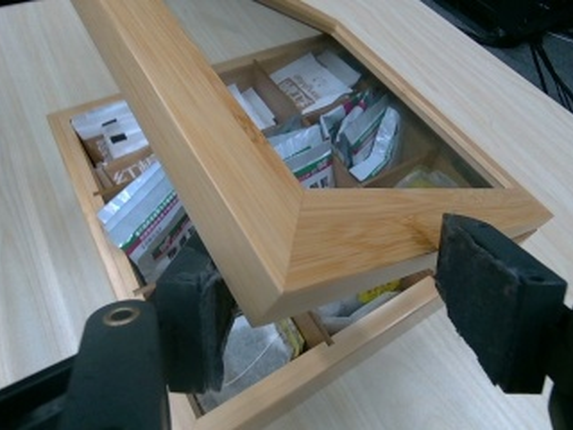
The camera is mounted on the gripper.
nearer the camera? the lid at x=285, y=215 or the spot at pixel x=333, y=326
The lid at x=285, y=215.
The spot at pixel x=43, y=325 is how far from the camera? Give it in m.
0.261 m.
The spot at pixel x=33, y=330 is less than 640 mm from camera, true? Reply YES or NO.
YES.
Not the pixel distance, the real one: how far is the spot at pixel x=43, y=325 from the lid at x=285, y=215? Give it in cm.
24.7 cm.
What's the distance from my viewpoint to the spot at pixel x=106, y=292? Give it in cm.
27.4 cm.
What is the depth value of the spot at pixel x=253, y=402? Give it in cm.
17.1 cm.
